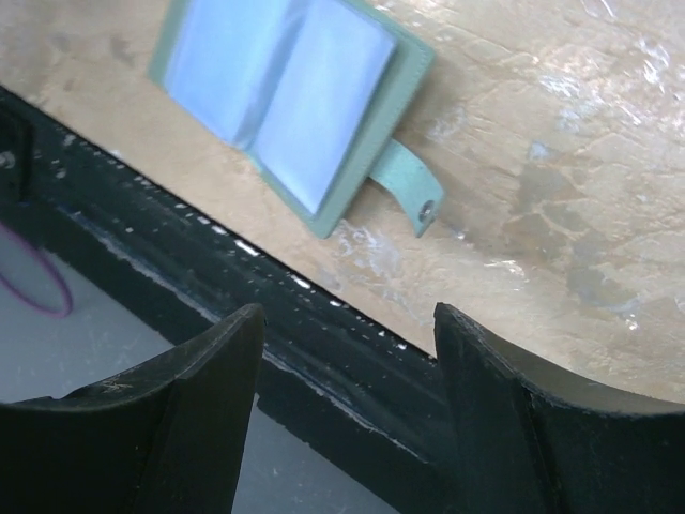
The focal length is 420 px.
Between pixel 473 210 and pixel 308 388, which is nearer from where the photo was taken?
pixel 473 210

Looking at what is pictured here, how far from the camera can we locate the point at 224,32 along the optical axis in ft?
0.715

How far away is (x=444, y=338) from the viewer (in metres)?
0.138

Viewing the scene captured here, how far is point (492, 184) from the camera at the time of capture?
0.656 feet

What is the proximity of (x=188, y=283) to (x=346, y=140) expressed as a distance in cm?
17.0

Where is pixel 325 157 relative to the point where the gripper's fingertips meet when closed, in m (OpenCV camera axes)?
(-0.011, -0.069, 0.055)

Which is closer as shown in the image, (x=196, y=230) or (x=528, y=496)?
(x=528, y=496)

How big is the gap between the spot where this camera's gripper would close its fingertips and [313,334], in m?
0.124

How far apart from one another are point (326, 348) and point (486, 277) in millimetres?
109

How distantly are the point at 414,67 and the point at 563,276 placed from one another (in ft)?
0.387

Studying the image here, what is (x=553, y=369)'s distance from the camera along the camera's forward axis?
8.8 centimetres

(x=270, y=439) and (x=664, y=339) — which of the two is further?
(x=270, y=439)

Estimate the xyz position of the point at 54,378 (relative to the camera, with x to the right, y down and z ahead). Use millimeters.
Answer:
(-295, 114, 413)

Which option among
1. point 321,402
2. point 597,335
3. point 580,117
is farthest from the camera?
point 321,402

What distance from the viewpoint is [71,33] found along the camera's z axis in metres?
0.279

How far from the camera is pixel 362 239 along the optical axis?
237 millimetres

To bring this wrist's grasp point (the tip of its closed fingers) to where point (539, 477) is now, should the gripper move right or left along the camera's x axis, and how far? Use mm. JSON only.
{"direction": "right", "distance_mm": 32}

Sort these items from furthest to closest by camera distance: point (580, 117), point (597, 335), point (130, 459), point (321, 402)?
point (321, 402)
point (597, 335)
point (580, 117)
point (130, 459)

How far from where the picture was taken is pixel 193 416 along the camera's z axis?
8.5 centimetres

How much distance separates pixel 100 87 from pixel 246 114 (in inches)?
5.22

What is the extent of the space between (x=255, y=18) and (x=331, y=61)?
52mm

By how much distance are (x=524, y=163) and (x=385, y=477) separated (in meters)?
0.211

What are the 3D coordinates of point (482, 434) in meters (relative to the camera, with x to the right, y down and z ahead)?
(0.030, 0.040, 0.097)

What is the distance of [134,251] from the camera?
0.312 metres

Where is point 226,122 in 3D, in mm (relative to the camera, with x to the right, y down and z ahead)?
(-69, -78, 233)

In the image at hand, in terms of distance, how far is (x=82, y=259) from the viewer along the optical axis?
33.7cm

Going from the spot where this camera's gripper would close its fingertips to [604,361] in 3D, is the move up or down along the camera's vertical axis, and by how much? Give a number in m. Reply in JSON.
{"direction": "down", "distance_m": 0.030}
